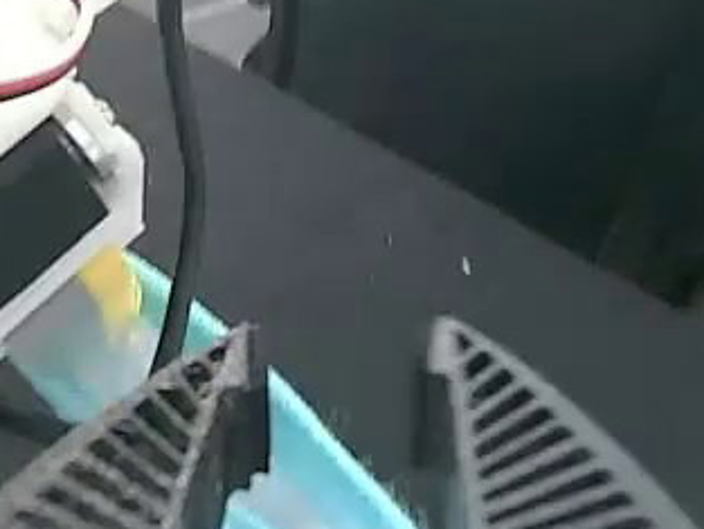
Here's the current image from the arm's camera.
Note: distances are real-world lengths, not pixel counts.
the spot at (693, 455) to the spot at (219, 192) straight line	25.6 cm
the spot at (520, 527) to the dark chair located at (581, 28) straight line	59.1 cm
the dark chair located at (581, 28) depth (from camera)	64.4 cm
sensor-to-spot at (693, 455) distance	43.5 cm
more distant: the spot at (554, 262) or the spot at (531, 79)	the spot at (531, 79)
